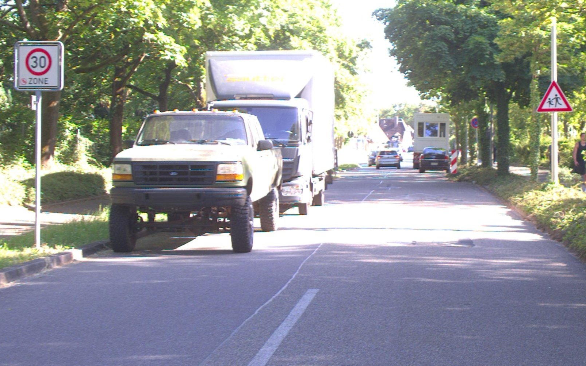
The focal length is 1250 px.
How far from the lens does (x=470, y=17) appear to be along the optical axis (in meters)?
44.2

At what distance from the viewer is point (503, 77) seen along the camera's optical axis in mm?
43364

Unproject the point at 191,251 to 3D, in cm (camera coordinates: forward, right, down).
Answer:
(1812, -146, 99)

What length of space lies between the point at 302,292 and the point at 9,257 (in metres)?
4.65

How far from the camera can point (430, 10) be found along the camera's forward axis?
4399cm

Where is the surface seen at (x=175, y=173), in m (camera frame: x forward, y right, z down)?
(17.58, -1.66, -0.14)

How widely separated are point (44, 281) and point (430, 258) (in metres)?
5.57

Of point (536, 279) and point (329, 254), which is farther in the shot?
point (329, 254)

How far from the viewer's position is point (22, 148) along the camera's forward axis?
31.7 metres

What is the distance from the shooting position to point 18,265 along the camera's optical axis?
15082 mm

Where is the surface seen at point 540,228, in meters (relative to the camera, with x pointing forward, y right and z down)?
(23.75, 4.70, 0.86)

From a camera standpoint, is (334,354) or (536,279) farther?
(536,279)

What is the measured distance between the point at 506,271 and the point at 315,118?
41.4 ft

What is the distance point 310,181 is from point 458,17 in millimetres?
19337

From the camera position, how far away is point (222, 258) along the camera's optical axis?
17042 millimetres

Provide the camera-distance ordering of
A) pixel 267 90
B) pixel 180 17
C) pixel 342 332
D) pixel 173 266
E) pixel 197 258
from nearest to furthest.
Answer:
pixel 342 332
pixel 173 266
pixel 197 258
pixel 267 90
pixel 180 17

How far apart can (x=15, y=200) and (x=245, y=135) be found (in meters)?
8.09

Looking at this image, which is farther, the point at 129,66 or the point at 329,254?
the point at 129,66

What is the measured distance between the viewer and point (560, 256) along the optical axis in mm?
17995

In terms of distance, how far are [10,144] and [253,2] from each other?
7187mm

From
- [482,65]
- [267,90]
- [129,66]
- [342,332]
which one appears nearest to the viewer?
[342,332]

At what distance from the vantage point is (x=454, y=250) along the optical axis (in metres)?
18.4

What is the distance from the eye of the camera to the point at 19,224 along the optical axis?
2262 cm
